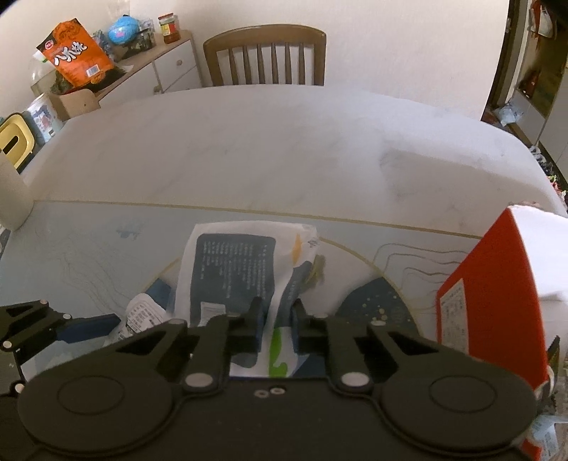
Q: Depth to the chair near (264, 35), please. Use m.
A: It's 0.671 m away.
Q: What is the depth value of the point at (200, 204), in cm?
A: I'd say 24.6 cm.
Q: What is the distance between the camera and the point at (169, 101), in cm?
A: It's roughly 39.1 cm from the lens.
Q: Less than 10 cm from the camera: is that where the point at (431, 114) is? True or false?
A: false
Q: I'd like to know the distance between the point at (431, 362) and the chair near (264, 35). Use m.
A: It's about 0.941 m.
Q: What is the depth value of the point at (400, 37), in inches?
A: Approximately 24.4 in.
